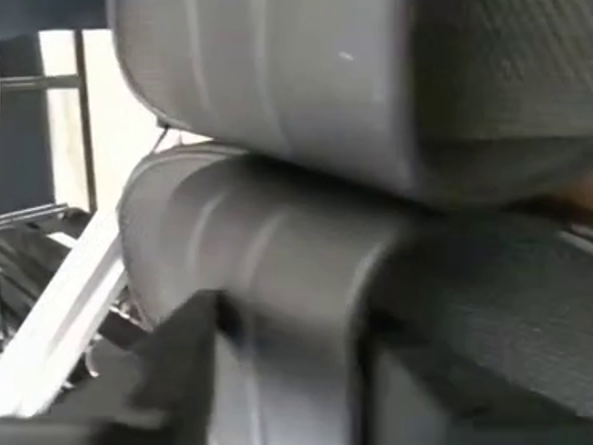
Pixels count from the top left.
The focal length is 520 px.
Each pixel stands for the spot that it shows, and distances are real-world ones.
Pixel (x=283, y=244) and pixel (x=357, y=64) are 3.4 centimetres apart.
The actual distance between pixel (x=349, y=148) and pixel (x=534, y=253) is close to 3.7 centimetres.
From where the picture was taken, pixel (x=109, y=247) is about 19.0 centimetres away.
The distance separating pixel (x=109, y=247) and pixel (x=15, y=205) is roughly 207.4 centimetres.
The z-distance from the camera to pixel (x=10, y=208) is 195.4 centimetres.
